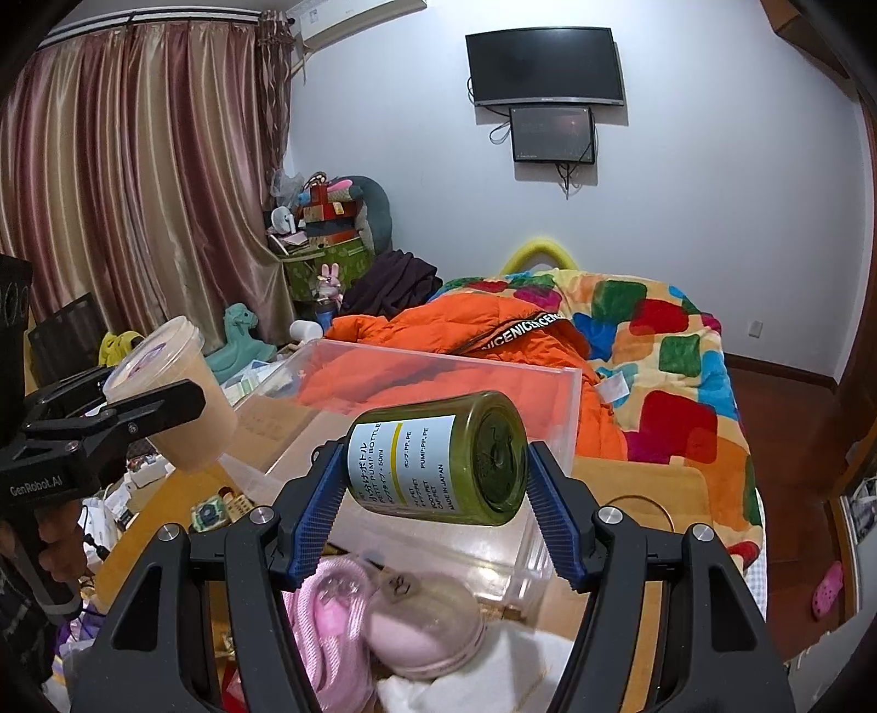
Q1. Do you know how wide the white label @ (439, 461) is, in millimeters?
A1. 26

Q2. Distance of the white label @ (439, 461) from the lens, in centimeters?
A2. 8.6

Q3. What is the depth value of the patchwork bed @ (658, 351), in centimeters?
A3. 58.8

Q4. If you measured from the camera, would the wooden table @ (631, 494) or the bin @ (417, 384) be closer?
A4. wooden table

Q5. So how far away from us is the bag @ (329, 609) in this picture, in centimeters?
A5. 15.4

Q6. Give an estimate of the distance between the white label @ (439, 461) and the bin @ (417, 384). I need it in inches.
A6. 8.5

